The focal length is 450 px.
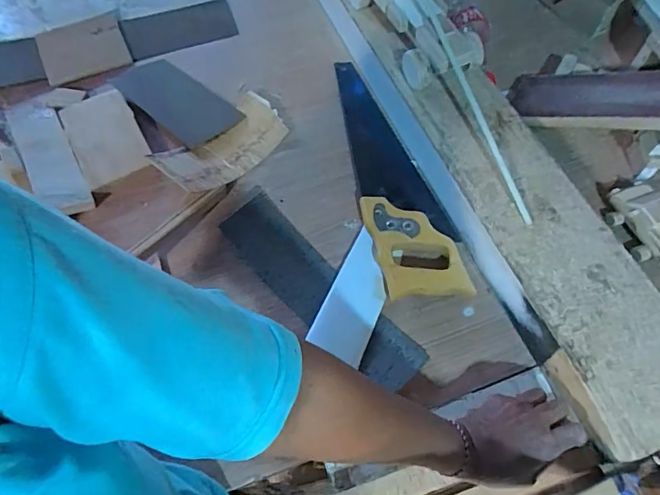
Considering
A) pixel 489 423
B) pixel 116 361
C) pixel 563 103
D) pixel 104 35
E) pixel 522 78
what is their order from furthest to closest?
pixel 104 35 → pixel 522 78 → pixel 563 103 → pixel 489 423 → pixel 116 361

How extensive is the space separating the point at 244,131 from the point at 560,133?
1.437 feet

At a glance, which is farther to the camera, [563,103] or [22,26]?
[22,26]

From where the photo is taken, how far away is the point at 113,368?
0.171 meters

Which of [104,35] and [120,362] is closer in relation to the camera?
[120,362]

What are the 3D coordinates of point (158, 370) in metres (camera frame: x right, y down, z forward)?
(-0.070, 0.050, 0.184)

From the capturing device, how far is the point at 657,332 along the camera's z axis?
0.417 metres

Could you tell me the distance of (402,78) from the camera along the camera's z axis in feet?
1.929

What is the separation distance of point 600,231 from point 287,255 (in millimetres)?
343

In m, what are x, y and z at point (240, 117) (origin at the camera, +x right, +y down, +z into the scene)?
(-0.131, -0.191, 0.664)

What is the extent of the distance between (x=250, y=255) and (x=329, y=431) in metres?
0.293

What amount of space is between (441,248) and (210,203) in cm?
29.4

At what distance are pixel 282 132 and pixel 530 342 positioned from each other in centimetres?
42.3

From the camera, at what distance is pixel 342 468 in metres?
0.436

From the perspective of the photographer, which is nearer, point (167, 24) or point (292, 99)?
point (292, 99)

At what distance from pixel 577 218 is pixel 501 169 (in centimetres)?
9.6

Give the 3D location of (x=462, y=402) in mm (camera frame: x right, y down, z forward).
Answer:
(137, 159, 459)

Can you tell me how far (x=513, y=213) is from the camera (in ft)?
1.585

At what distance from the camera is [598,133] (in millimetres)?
617

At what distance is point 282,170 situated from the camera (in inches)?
24.02

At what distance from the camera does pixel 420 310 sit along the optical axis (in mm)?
506

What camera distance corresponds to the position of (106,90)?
0.680m

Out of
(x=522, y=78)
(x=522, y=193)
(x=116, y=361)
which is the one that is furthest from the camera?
(x=522, y=78)
